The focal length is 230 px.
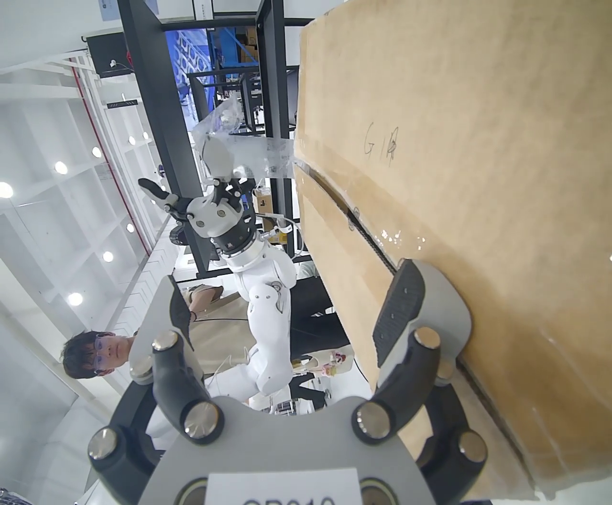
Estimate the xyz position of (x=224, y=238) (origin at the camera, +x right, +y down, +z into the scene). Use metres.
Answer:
(-0.114, -0.009, 0.350)

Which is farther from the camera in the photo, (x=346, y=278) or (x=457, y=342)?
(x=346, y=278)

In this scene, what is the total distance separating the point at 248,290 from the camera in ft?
1.35

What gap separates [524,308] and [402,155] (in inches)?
2.98

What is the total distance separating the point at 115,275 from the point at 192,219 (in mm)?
5317

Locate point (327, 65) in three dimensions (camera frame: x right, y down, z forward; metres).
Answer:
(0.021, -0.130, 0.162)

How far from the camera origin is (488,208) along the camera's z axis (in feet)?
0.23

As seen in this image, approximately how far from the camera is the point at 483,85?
0.212ft

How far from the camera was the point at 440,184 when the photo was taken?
87mm

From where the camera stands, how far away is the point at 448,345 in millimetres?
74

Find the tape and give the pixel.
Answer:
(261,153)

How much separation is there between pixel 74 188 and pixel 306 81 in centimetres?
548.7

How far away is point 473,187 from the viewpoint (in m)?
0.07

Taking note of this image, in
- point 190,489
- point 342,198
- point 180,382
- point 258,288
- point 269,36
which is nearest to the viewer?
point 190,489

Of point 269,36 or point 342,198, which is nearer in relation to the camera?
point 342,198

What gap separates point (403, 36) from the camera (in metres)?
0.09

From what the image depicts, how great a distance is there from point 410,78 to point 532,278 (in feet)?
0.28

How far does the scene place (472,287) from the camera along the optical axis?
80mm
